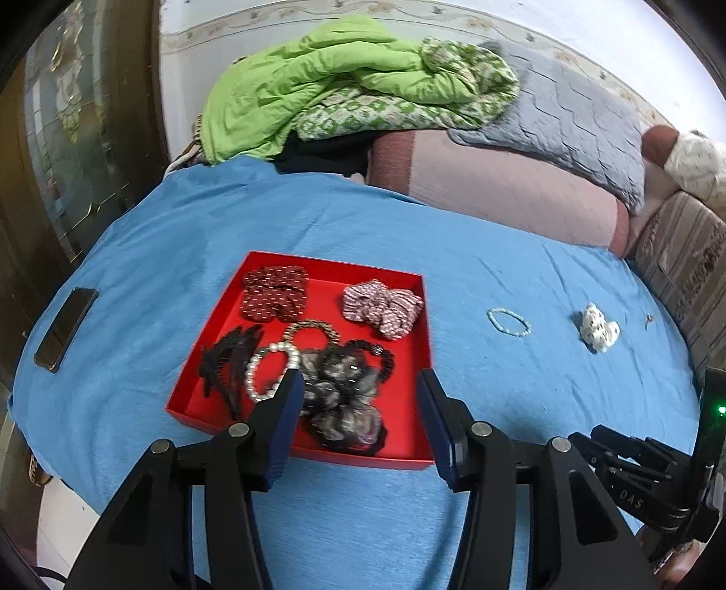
Q: What's the distance from my viewpoint to the point at (272, 212) in centimeters?
A: 49.1 cm.
Q: How far away from the viewer does the point at (483, 89) sit in centimeters?
A: 46.1 cm.
Q: The point at (385, 186) is how far from the camera in centimeters?
A: 62.8 cm.
